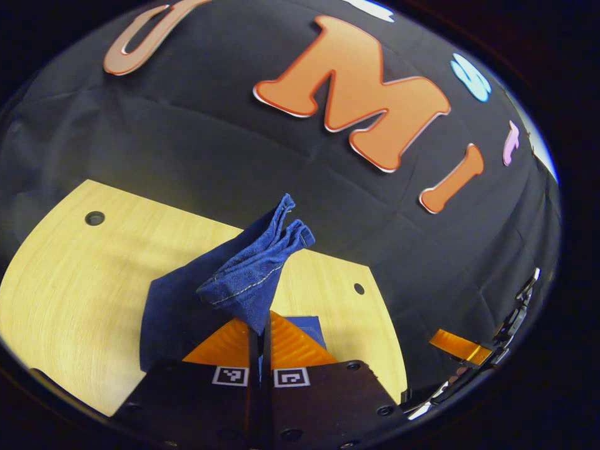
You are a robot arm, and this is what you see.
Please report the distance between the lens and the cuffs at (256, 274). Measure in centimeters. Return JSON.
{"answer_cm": 11.8}

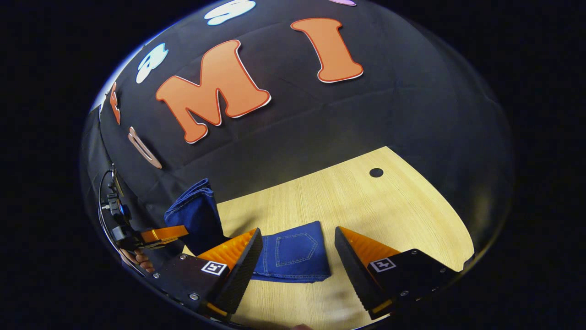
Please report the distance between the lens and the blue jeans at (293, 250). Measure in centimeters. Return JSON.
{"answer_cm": 33.9}

